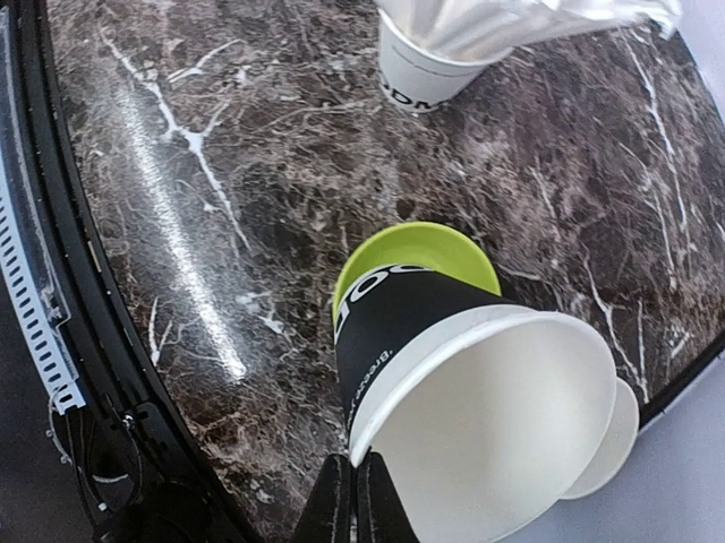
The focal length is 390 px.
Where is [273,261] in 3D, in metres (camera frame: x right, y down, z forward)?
(-0.060, -0.008, 0.292)

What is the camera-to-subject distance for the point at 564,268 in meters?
0.306

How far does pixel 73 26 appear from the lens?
27.3 centimetres

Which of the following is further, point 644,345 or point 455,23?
point 644,345

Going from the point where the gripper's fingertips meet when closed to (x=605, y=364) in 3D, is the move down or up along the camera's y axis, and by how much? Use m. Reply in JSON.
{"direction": "up", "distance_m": 0.024}

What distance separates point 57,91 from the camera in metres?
0.275

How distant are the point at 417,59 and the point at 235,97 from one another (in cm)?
16.2

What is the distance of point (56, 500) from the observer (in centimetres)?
27.9

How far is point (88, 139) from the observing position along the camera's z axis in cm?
27.9

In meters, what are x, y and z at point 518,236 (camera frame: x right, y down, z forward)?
(0.139, -0.029, 0.303)

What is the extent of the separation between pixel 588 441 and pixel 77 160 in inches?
15.92

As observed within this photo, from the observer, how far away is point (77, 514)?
281mm

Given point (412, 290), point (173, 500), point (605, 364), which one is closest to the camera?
point (605, 364)

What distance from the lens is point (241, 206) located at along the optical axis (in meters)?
0.289

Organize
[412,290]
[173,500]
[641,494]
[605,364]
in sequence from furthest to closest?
[641,494] → [173,500] → [412,290] → [605,364]

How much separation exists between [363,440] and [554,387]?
78 mm

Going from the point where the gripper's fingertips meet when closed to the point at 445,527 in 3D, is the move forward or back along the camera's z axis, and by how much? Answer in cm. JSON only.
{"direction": "forward", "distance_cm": 1.8}

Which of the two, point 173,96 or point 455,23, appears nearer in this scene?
point 455,23

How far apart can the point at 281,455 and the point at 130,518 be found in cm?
14.0

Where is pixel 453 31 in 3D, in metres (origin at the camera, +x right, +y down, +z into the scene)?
(0.049, -0.117, 0.159)

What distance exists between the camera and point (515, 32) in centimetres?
14.0

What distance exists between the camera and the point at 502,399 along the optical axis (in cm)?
13.4

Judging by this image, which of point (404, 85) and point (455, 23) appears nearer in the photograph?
point (455, 23)

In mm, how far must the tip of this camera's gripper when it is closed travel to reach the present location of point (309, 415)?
215

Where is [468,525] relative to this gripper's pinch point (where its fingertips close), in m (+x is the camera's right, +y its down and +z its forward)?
(0.041, 0.038, 0.019)

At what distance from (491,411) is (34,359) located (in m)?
0.383

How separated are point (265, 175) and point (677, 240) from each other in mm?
421
